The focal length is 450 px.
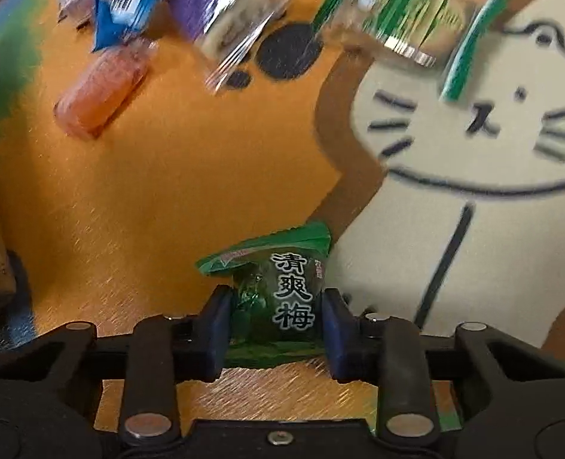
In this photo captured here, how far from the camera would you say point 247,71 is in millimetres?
214

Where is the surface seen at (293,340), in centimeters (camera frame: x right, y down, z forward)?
(0.3, 3.4, 13.3)

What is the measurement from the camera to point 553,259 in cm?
16.4

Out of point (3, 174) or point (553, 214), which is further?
point (3, 174)

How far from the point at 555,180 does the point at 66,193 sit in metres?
0.25

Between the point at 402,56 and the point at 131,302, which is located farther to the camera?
the point at 131,302

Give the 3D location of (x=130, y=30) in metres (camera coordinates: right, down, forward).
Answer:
(-0.084, -0.108, 0.217)

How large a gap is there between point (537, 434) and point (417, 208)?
0.450 feet

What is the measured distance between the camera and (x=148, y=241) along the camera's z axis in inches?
8.15

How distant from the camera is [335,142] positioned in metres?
0.20

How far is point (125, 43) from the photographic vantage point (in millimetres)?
218

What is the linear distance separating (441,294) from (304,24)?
0.15 meters

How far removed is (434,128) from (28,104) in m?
0.24

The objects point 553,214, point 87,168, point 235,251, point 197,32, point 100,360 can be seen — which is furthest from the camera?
point 87,168

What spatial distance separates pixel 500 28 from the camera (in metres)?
0.19

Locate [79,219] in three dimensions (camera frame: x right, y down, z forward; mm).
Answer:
(-107, -4, 219)

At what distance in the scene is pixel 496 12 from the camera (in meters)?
0.17

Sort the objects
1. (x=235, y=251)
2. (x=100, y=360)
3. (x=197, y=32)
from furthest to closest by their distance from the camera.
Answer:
(x=197, y=32) → (x=235, y=251) → (x=100, y=360)

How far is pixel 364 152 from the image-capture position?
19.2 cm

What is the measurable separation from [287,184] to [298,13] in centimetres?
9.4

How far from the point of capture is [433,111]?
188 mm

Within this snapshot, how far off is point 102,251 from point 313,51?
0.14 metres

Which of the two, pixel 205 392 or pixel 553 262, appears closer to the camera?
pixel 553 262
